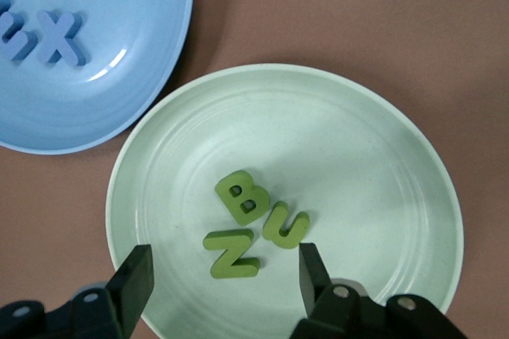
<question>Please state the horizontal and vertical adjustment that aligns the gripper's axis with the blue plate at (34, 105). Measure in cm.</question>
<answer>Left: 13 centimeters, then up: 7 centimeters</answer>
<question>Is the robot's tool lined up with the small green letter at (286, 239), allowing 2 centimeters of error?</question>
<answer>No</answer>
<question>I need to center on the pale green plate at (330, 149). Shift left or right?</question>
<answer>Right</answer>
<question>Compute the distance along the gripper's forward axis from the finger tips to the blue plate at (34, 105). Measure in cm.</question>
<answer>7 centimeters</answer>
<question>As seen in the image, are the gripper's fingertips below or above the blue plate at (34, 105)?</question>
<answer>Below</answer>
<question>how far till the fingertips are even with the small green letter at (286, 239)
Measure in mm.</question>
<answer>33 millimeters</answer>
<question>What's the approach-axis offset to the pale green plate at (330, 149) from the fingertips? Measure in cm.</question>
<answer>4 centimeters</answer>
